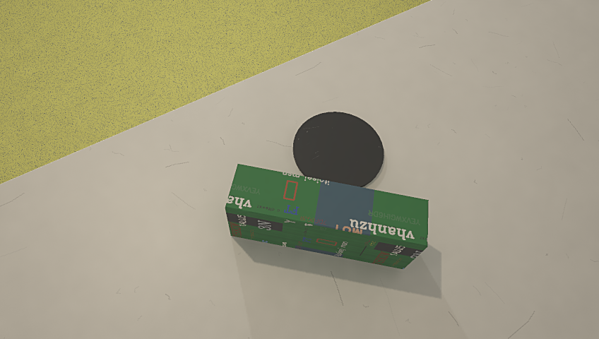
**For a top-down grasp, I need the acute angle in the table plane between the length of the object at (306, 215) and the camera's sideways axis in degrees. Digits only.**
10

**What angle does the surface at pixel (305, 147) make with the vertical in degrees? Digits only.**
90

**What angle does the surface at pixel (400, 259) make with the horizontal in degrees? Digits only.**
90

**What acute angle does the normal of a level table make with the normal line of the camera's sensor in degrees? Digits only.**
29

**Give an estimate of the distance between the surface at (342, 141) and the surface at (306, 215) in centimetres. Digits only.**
13.2

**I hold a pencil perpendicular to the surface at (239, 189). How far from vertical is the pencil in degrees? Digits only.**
0

